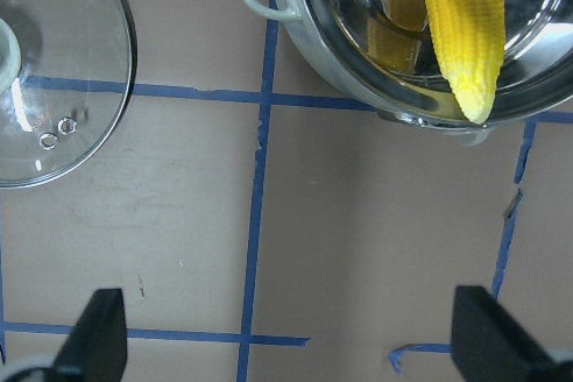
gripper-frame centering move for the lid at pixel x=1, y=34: 20.7 centimeters left, then 8.7 centimeters up.
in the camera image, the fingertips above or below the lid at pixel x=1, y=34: Below.
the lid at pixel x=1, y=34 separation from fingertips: 35.8 centimeters.
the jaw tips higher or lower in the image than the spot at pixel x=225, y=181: Lower.
